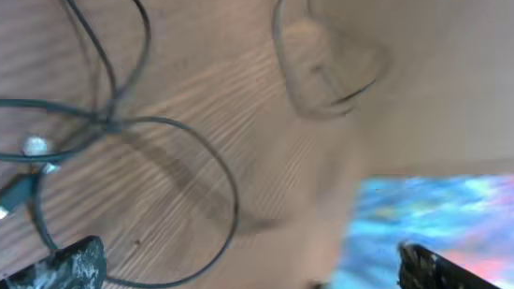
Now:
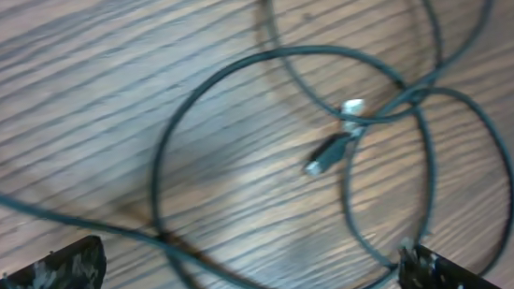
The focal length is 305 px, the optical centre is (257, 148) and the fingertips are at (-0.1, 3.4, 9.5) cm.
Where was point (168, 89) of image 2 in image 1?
out of view
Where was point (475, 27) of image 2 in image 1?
[141, 54]
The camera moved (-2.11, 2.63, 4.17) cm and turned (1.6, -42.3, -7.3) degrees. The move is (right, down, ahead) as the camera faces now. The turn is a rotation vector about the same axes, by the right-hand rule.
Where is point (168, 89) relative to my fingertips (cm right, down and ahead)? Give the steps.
In image 1: out of view, so can't triangulate
Depth: about 15.4 cm
Right of the camera = (x - centre x) * depth / focal length = (168 - 257) * 15.4 / 305 = -4.5 cm
Down from the camera = (y - centre y) * depth / focal length = (89 - 148) * 15.4 / 305 = -3.0 cm
From the fingertips = (right, down, depth) - fingertips = (-4.5, -3.0, 15.4) - (-0.1, 3.4, 9.5) = (-4.4, -6.4, 5.9) cm
If I closed now, would that point be between the fingertips? no
